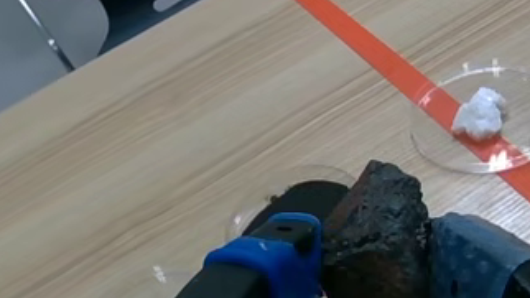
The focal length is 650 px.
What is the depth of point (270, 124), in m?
0.445
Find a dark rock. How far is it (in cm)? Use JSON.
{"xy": [377, 232], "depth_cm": 12.9}
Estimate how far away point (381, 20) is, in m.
0.484
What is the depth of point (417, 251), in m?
0.129
